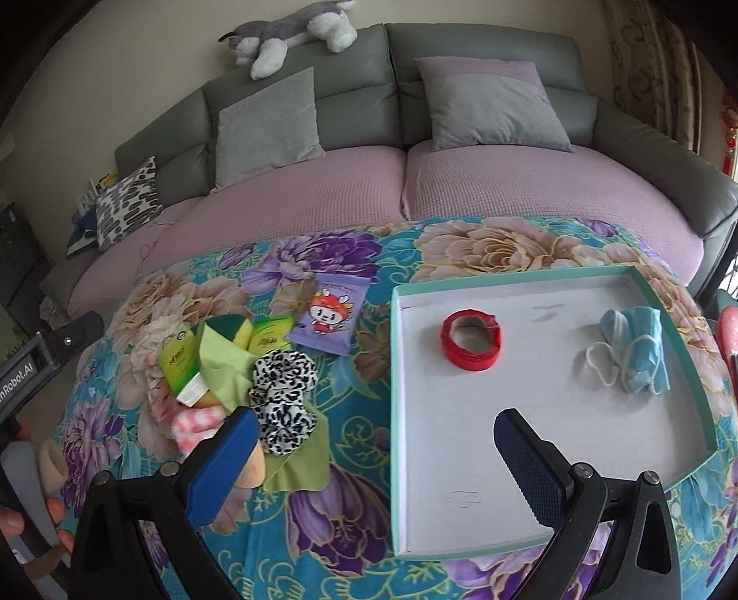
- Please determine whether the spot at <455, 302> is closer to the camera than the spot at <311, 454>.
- no
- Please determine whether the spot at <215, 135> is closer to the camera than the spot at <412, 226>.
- no
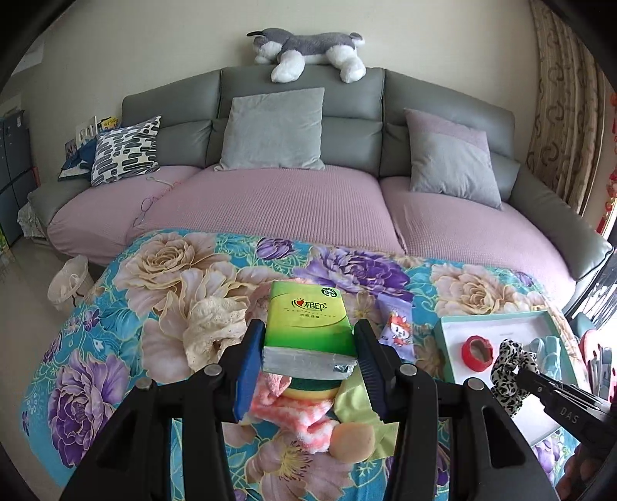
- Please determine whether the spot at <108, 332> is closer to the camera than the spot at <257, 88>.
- yes
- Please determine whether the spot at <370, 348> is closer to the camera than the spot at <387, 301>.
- yes
